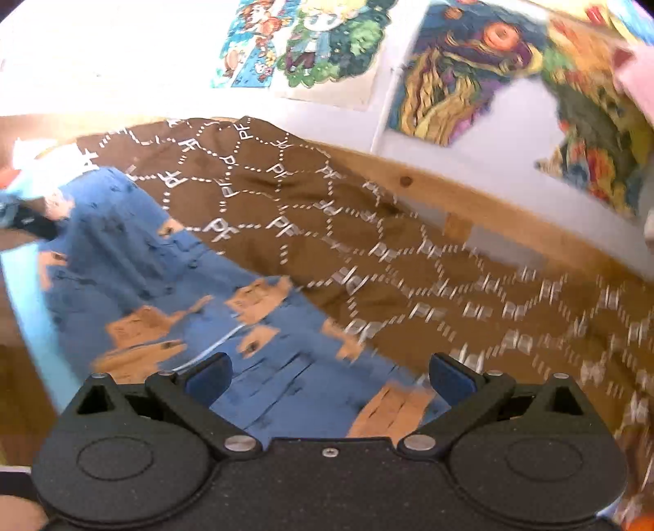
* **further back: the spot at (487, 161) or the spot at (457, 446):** the spot at (487, 161)
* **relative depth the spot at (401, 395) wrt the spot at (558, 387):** 13.7 cm
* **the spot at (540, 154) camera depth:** 42.1 cm
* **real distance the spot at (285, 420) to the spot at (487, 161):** 52.4 cm
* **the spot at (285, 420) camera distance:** 19.3 cm
